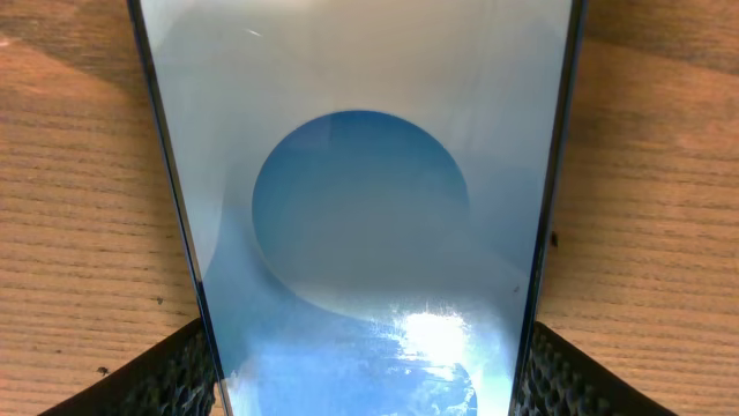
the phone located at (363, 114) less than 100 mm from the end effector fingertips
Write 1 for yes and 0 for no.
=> 1
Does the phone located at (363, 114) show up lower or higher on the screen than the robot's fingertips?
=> higher
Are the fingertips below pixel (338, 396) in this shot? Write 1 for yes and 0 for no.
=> 0
